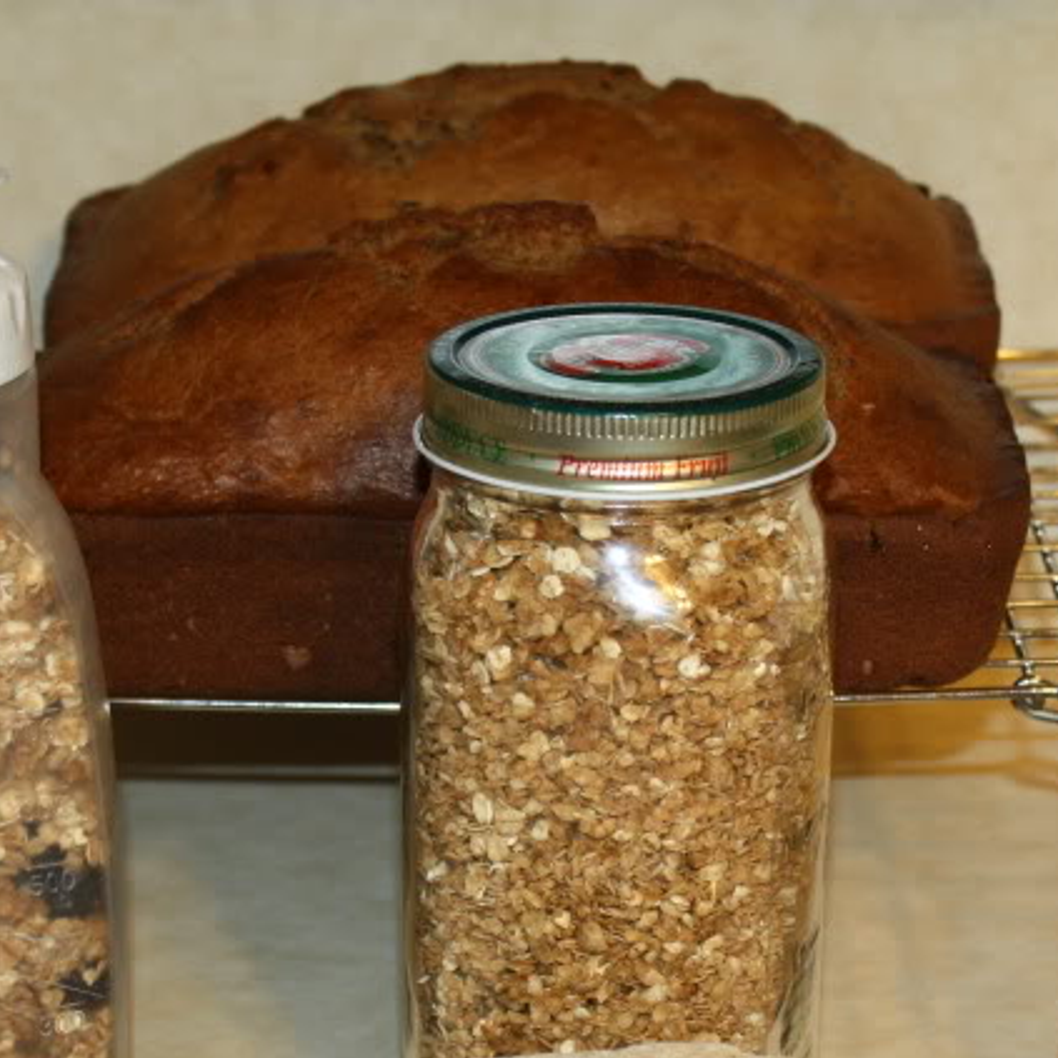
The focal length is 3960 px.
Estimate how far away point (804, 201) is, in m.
1.089
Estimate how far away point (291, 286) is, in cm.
98.9
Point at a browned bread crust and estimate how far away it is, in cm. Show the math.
Location: (326, 463)
Edges: (48, 448), (1016, 456)
Size in pixels = √((1016 - 48)² + (456 - 448)²) = 968 px
True size ≈ 23.8 cm
Distance from the camera = focal length · true size / size in pixels = 3960 · 23.8 / 968 = 97.4 cm
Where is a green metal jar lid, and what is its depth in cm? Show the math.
Location: (626, 401)
Edges: (431, 401), (824, 406)
Size in pixels = √((824 - 431)² + (406 - 401)²) = 393 px
True size ≈ 8.2 cm
Distance from the camera = focal length · true size / size in pixels = 3960 · 8.2 / 393 = 82.6 cm
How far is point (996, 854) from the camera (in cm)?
109.5
